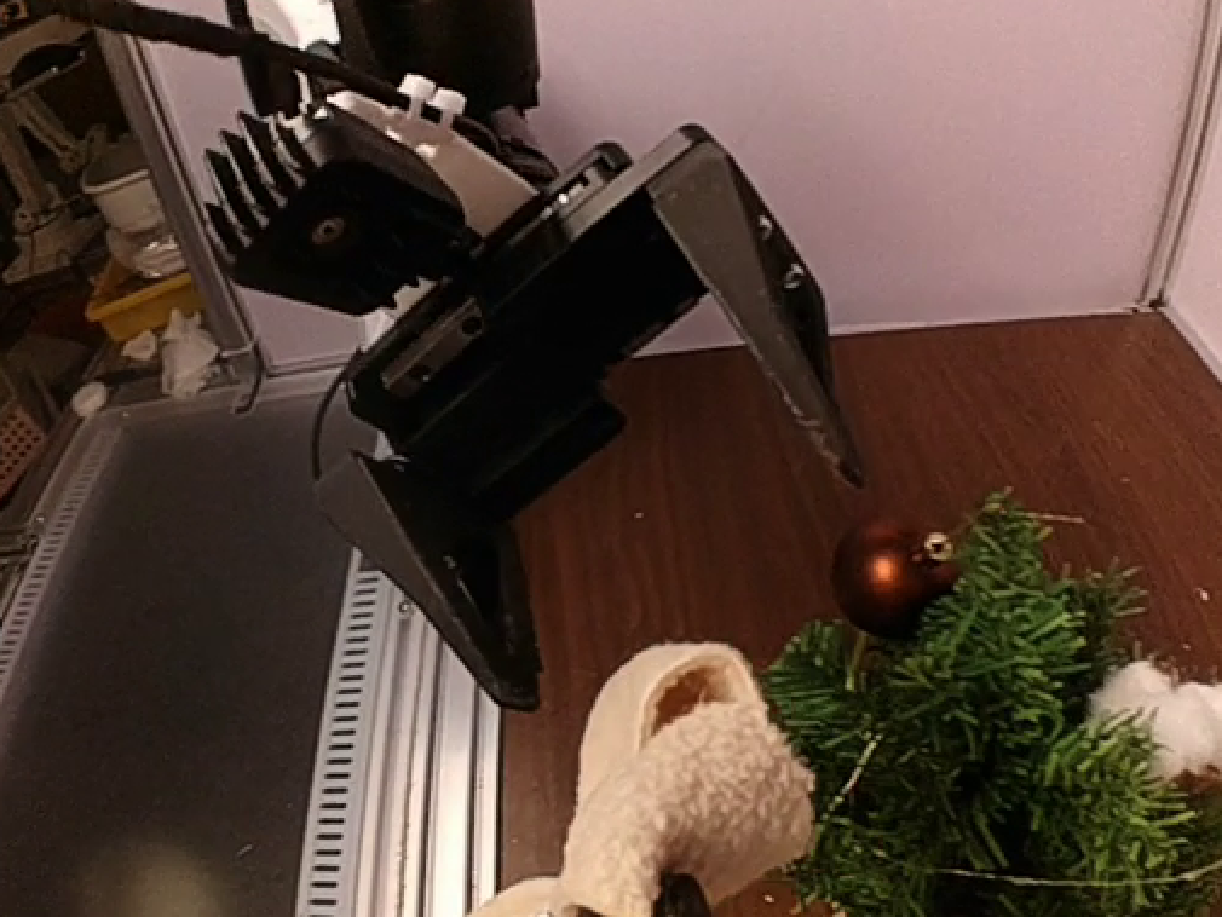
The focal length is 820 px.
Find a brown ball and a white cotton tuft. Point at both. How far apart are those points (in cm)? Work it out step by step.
Brown ball: at (894, 572), depth: about 27.4 cm
White cotton tuft: at (1206, 724), depth: about 20.6 cm
Gap in the image plane: about 10.0 cm
Depth gap = 27.4 - 20.6 = 6.8 cm
Total distance = sqrt(gap in the image plane^2 + depth gap^2) = sqrt(10.0^2 + 6.8^2) = 12.1 cm
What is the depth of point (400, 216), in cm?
15.2
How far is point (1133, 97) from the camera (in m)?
0.659
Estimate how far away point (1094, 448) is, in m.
0.634
